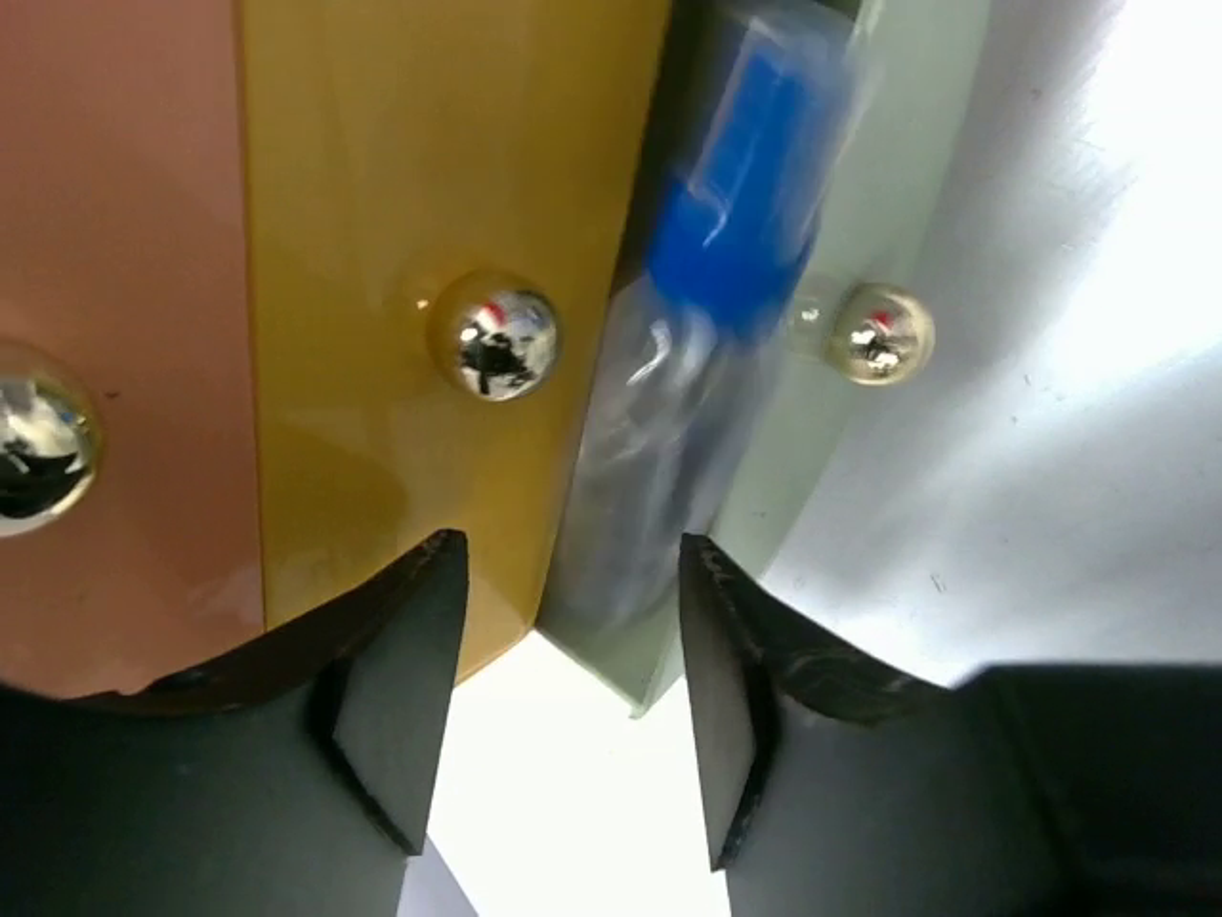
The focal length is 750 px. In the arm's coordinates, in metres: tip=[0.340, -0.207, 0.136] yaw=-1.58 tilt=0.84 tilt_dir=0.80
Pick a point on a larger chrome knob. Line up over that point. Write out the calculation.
Larger chrome knob: at (48, 434)
Going straight down, the gripper lands at: (654, 506)
Gap right in the image ≈ -0.004 m
Gap up in the image ≈ 0.043 m
Image right, in the arm's axes = (cos(yaw), sin(yaw)) = (cos(-1.58), sin(-1.58)) = (-0.009, -1.000)
Image up, in the arm's axes = (-sin(yaw), cos(yaw)) = (1.000, -0.009)
Move = gap right · image right + gap up · image up = -0.004 · (-0.009, -1.000) + 0.043 · (1.000, -0.009) = (0.043, 0.004) m
New position = tip + move = (0.340, -0.207) + (0.043, 0.004) = (0.383, -0.203) m
Length of the move = √(0.043² + 0.004²) = 0.043 m
Lined up before moving (within 0.02 m)? 0.043 ≥ 0.02, so no
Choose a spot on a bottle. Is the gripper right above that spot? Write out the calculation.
Bottle: at (690, 339)
Going straight down, the gripper lands at: (654, 506)
Gap right in the image ≈ 0.013 m
Gap up in the image ≈ 0.041 m
Image right, in the arm's axes = (cos(yaw), sin(yaw)) = (cos(-1.58), sin(-1.58)) = (-0.009, -1.000)
Image up, in the arm's axes = (-sin(yaw), cos(yaw)) = (1.000, -0.009)
Move = gap right · image right + gap up · image up = 0.013 · (-0.009, -1.000) + 0.041 · (1.000, -0.009) = (0.041, -0.013) m
New position = tip + move = (0.340, -0.207) + (0.041, -0.013) = (0.381, -0.220) m
Length of the move = √(0.041² + (-0.013)²) = 0.043 m
Lined up (within 0.02 m)? 0.043 ≥ 0.02, so no
